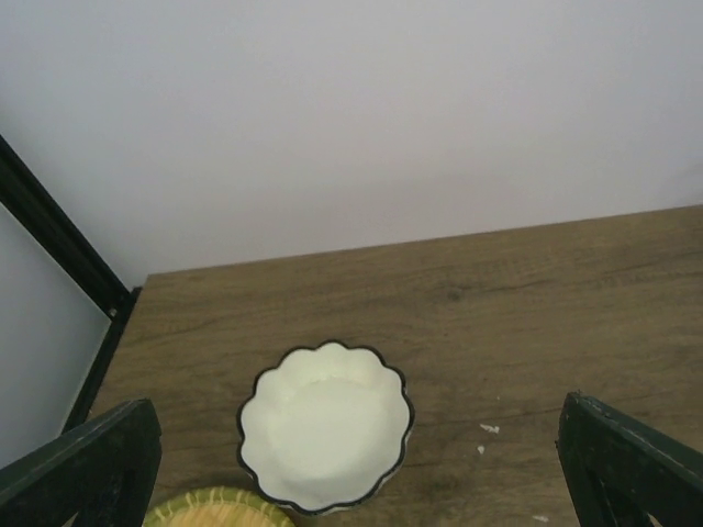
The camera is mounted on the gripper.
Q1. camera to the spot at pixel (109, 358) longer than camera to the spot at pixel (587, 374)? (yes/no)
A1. Yes.

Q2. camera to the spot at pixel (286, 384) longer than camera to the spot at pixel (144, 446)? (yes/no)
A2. Yes.

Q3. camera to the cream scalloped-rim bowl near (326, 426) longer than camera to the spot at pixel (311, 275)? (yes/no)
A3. No.

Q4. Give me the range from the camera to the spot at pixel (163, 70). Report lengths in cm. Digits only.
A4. 37.2

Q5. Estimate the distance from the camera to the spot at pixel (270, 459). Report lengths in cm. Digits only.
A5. 34.5

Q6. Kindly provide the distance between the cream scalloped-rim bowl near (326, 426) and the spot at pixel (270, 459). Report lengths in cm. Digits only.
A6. 5.2

